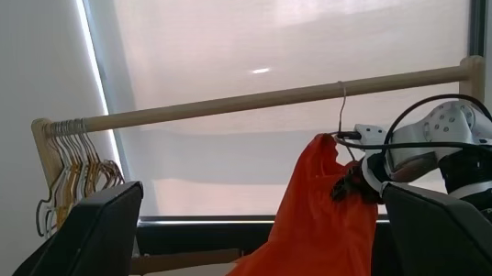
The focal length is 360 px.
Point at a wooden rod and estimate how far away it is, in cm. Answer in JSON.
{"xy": [459, 73], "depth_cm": 55.0}
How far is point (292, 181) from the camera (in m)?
0.606
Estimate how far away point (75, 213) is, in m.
0.077
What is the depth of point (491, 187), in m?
0.331
